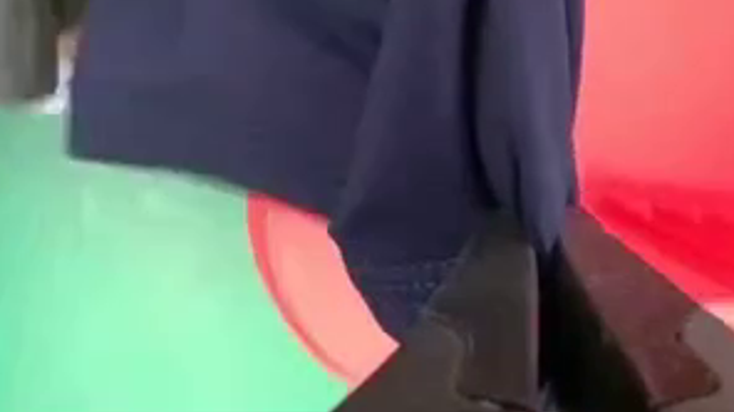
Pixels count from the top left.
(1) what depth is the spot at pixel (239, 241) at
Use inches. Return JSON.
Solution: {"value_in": 15.4}
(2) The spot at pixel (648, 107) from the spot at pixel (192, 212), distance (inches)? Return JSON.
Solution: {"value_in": 9.7}
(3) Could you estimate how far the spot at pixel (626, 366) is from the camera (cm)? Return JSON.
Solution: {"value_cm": 6.6}
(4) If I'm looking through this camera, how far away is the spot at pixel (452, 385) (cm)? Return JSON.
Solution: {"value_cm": 6.3}
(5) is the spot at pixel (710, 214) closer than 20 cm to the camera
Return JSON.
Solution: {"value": false}
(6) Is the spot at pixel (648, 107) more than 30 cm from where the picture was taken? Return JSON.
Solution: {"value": true}
